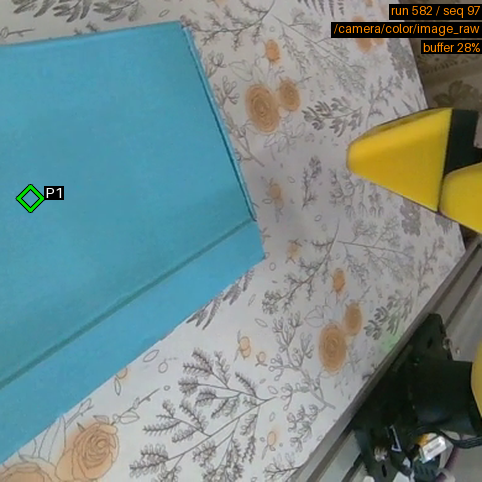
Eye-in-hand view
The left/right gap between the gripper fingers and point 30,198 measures 83 mm left.
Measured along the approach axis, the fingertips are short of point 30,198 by 113 mm.
